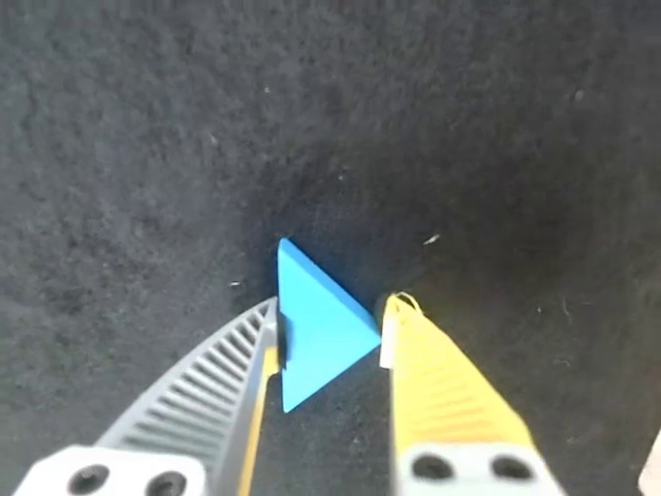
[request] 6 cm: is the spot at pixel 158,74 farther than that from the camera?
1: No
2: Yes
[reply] 2
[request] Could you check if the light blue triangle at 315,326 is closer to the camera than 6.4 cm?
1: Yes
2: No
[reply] 2
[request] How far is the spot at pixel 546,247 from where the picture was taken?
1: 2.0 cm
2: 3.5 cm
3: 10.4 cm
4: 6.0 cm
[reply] 3
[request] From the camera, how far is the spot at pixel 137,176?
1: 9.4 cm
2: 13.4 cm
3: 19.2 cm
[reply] 1
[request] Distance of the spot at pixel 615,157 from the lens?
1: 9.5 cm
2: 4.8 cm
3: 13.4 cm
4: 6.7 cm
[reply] 1
